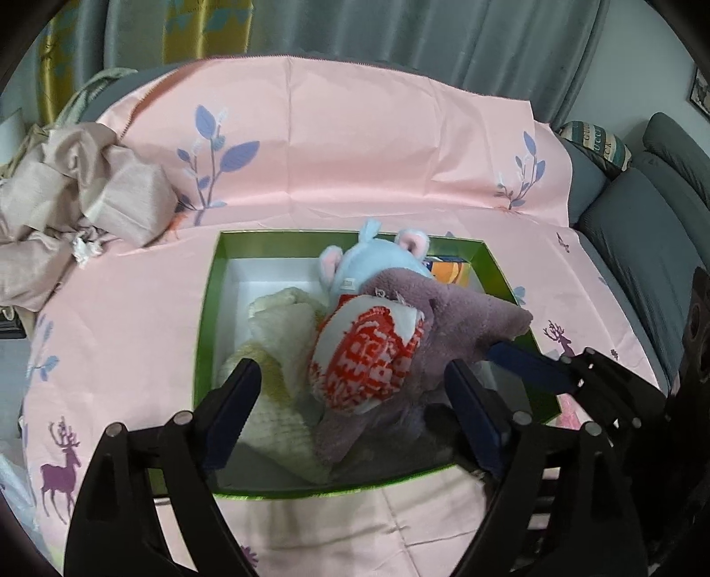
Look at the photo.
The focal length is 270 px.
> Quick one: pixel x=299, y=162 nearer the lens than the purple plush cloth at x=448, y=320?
Nope
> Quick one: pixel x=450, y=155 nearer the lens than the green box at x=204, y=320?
Nope
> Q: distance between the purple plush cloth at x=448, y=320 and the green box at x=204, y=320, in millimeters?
162 mm
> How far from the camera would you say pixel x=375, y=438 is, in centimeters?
17.3 cm
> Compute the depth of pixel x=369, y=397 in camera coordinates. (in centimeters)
13.4 cm
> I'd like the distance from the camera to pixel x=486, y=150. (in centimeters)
42.9 cm
